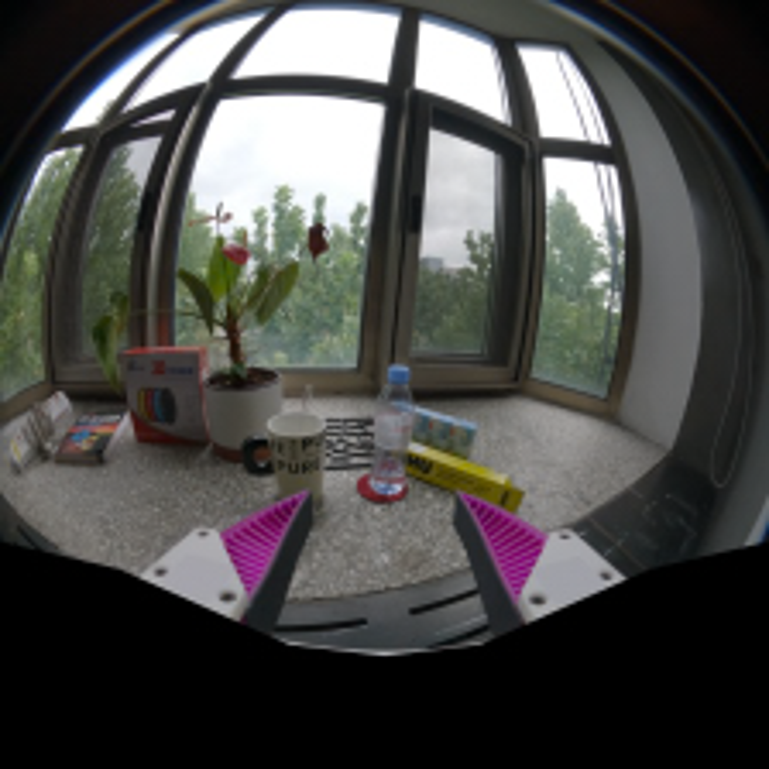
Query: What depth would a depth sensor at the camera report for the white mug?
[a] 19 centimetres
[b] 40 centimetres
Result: b
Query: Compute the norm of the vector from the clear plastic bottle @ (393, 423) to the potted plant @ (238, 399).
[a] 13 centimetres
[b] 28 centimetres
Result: b
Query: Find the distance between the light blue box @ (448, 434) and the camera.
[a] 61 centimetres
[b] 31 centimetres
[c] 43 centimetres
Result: a
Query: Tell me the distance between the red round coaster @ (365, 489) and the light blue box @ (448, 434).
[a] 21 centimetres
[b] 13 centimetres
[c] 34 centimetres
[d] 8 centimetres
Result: a
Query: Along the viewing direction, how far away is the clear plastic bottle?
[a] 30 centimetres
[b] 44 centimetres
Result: b
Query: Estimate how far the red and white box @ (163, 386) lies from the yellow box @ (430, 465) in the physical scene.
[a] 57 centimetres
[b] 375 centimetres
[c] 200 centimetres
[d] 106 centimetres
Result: a
